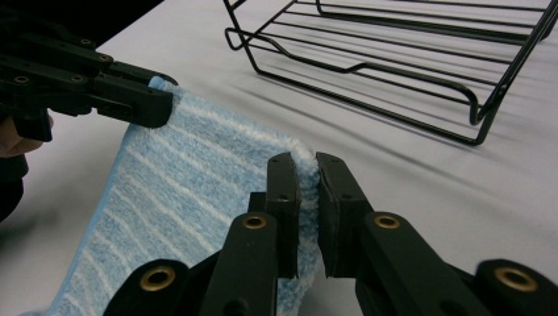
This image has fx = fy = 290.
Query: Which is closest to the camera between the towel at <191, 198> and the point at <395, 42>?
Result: The towel at <191, 198>, it seems.
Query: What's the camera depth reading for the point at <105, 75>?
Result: Estimated at 0.158 meters.
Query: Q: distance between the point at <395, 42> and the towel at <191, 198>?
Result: About 0.216 meters apart.
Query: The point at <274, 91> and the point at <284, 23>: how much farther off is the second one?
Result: By about 0.064 meters.
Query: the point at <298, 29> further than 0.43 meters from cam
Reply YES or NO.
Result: NO
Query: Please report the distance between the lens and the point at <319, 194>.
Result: Approximately 0.097 meters.
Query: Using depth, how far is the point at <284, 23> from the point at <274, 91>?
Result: I get 0.113 meters.
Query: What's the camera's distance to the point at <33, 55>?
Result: Around 0.167 meters.
